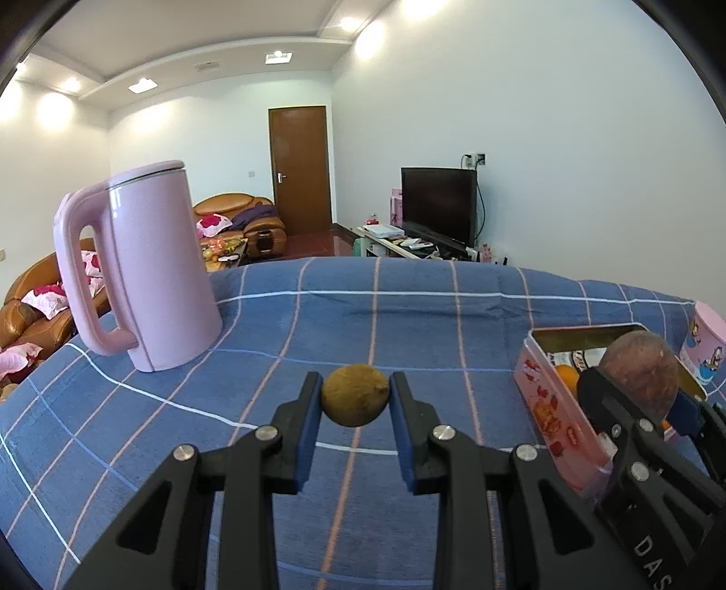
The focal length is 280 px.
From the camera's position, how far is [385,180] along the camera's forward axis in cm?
254.1

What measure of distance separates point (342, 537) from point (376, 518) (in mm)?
23

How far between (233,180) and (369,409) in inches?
170.38

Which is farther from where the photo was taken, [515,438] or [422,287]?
[422,287]

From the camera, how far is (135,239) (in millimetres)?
196

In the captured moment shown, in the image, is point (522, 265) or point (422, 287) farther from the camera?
point (522, 265)

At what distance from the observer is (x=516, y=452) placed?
2.53 inches

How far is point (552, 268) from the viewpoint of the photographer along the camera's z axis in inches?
42.72

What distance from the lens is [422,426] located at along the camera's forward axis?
82mm

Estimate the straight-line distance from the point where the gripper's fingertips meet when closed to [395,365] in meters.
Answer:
0.134

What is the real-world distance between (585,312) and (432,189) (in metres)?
1.613

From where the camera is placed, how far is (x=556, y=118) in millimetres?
786

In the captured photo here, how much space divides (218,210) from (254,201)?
51.7 cm

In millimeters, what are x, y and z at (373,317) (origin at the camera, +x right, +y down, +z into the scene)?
(20, 8, 299)

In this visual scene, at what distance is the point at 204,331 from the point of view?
0.289m

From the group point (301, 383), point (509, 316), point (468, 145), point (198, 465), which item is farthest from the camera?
point (468, 145)

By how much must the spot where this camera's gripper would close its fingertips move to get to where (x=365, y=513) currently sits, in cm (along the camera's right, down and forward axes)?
(0.7, 8.5, 0.2)

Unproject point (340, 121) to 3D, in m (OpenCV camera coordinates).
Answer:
(-0.207, -2.691, 3.308)

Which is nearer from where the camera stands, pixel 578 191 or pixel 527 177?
pixel 578 191

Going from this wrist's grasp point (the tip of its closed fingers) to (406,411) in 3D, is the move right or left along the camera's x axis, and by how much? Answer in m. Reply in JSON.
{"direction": "right", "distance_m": 0.018}

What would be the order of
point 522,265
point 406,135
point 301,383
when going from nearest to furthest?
point 301,383
point 522,265
point 406,135

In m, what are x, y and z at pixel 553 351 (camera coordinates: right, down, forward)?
(0.204, 0.042, 0.230)

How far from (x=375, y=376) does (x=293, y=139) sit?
4455 millimetres

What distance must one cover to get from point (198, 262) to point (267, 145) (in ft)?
13.688

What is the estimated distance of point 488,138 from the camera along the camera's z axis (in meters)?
1.234

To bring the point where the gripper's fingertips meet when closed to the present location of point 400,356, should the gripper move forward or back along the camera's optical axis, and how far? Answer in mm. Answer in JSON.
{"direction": "forward", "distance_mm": 136}

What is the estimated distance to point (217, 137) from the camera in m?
3.150
